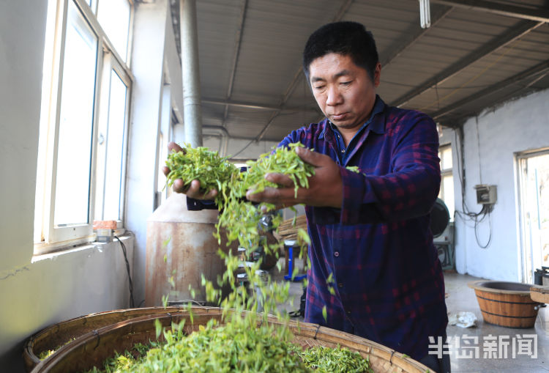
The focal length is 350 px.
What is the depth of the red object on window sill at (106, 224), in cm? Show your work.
Edges: (93, 224), (117, 225)
Real span ~ 24.3 cm
Span in pixels = sqrt((117 - 93)**2 + (225 - 224)**2) = 24 px
Distance = focal length * real span / span in pixels = 350 * 24.3 / 24 = 354.4 cm
